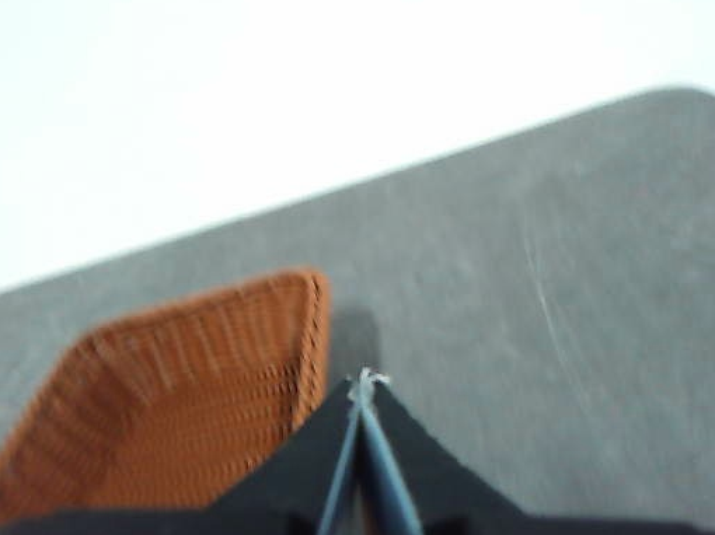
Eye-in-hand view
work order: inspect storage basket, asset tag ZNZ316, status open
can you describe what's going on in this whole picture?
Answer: a gripper is pointing out over a grey surface with a rounded corner, and an orange-brown basket sits on the left side. the basket looks empty from what's in view. the background past the edge is bright white, and the whole shot is a bit blurry.
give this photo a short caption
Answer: gripper beside an orange-brown basket
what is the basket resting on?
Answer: the basket is on the grey surface.
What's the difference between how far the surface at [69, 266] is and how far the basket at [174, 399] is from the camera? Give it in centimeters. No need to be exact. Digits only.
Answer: 32
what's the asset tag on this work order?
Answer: ZNZ316
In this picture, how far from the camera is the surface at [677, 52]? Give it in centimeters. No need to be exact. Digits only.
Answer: 71
